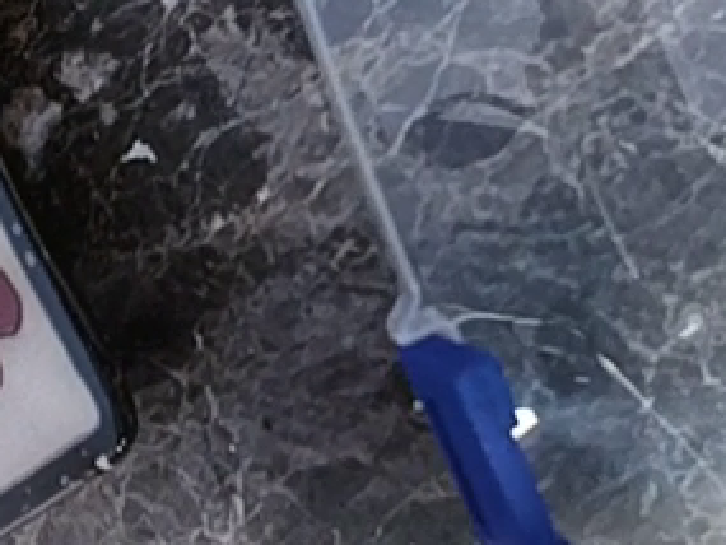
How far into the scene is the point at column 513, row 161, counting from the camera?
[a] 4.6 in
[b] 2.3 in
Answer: [a] 4.6 in
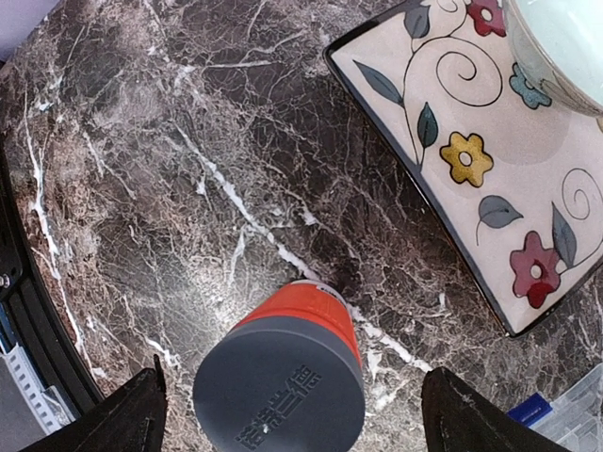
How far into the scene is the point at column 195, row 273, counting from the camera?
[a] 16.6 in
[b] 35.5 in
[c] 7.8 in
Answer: [c] 7.8 in
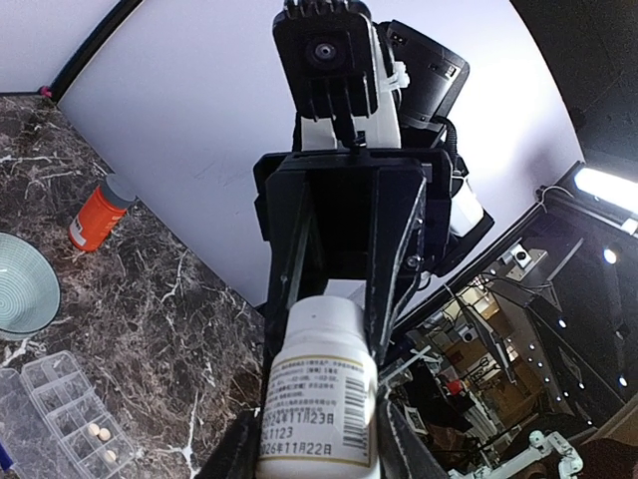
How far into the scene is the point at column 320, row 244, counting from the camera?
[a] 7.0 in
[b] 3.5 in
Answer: [a] 7.0 in
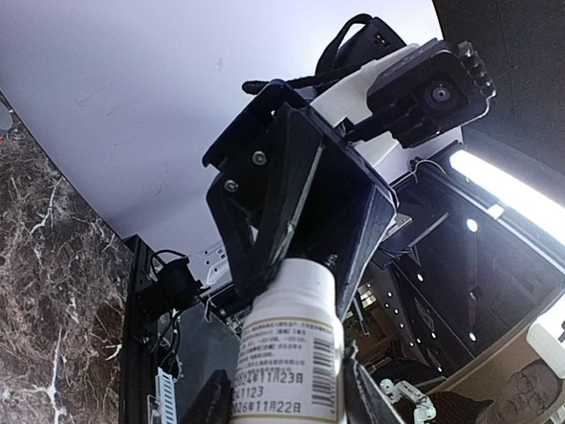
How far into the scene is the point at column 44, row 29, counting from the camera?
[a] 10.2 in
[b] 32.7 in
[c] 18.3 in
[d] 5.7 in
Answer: [c] 18.3 in
